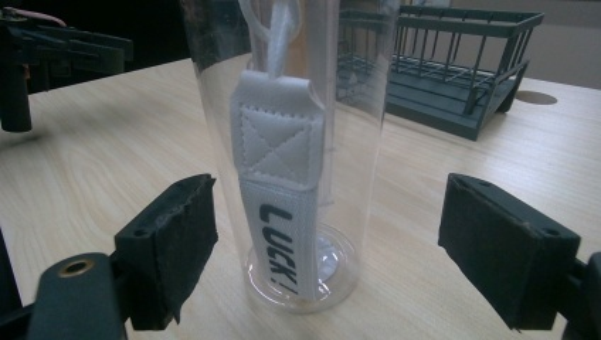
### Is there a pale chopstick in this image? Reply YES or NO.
NO.

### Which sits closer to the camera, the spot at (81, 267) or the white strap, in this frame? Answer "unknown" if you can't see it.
The spot at (81, 267).

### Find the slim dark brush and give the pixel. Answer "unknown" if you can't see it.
unknown

